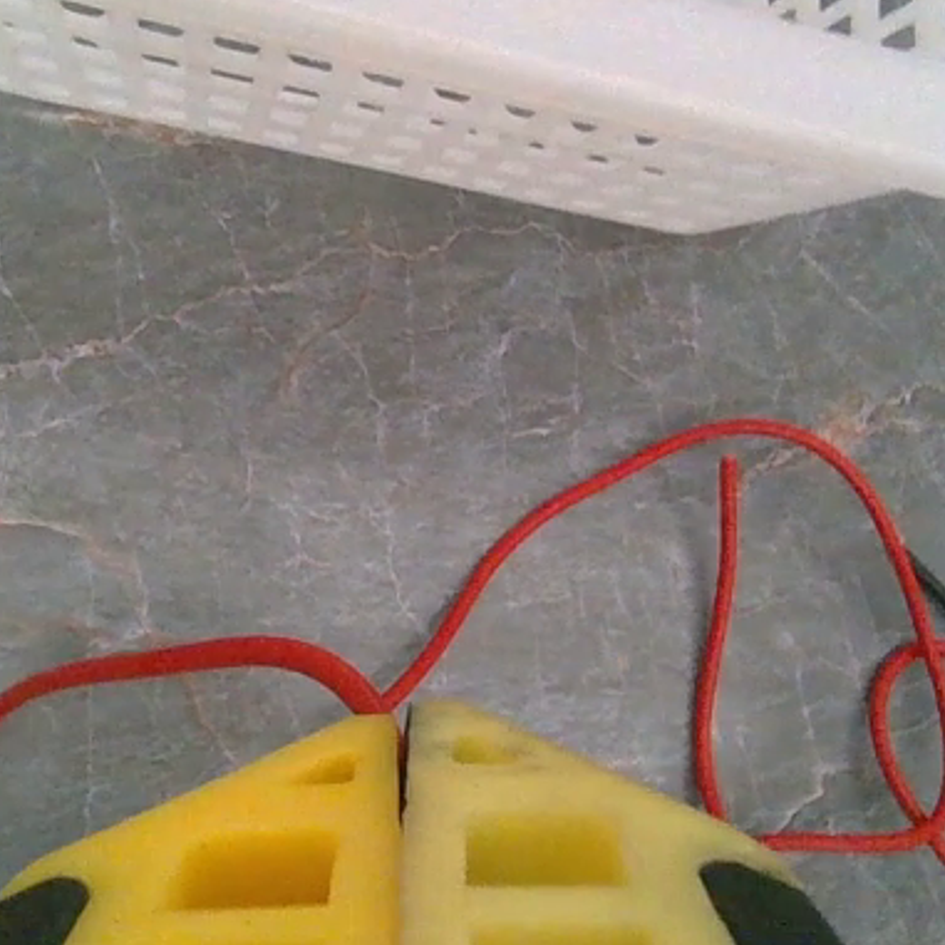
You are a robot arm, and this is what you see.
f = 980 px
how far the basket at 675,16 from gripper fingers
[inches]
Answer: 3.2 inches
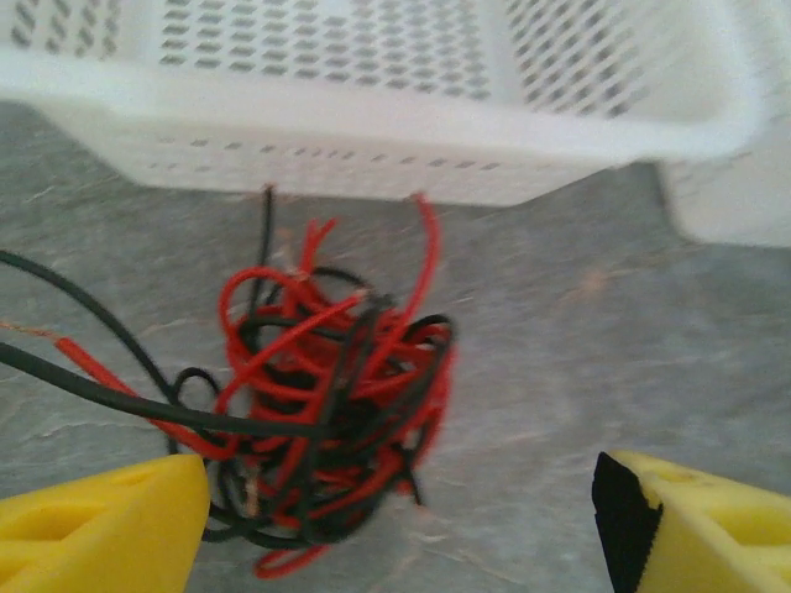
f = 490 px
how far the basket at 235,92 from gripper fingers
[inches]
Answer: 3.7 inches
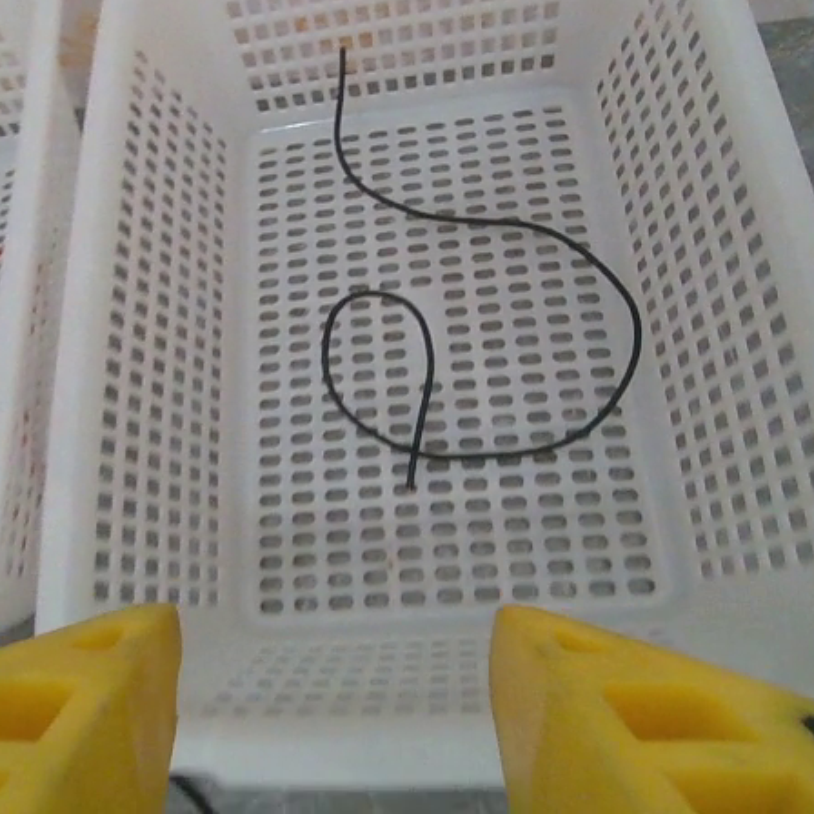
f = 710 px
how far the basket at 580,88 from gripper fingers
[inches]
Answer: 14.2 inches
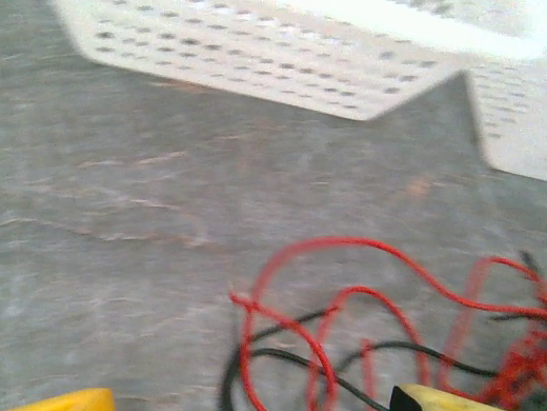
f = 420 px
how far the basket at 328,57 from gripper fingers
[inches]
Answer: 7.0 inches
